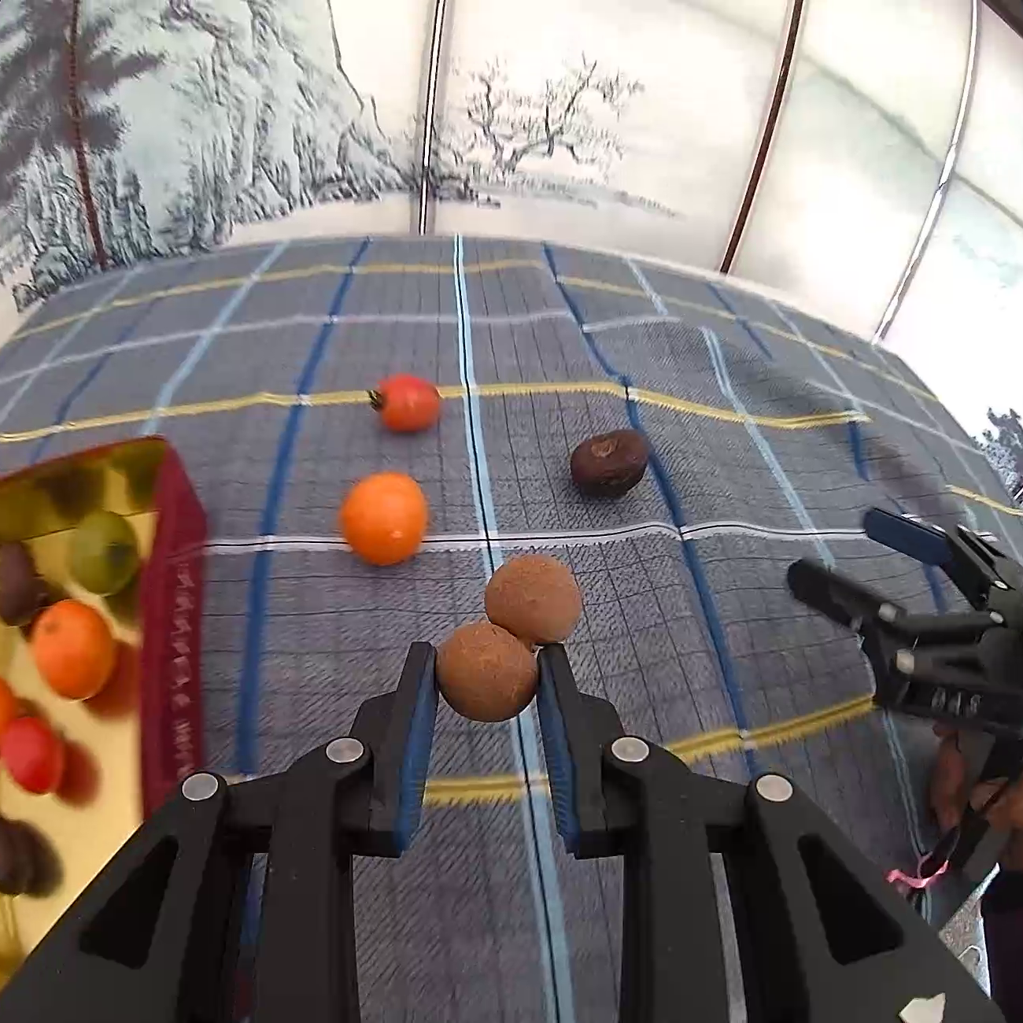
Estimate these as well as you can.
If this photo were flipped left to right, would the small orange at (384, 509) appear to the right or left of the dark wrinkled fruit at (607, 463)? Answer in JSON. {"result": "right"}
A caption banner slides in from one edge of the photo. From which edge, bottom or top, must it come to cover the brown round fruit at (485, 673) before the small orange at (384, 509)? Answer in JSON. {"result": "bottom"}
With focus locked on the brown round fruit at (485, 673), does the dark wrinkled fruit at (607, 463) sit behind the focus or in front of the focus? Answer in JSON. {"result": "behind the focus"}
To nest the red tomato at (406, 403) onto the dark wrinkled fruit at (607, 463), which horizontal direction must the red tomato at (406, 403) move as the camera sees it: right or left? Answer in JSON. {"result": "right"}
